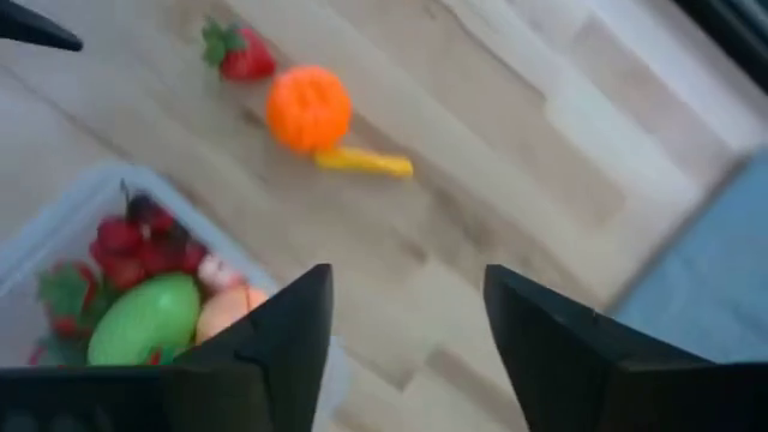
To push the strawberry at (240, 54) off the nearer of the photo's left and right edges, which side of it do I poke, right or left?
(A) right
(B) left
A
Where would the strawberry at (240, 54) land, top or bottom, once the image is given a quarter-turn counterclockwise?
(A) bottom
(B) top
A
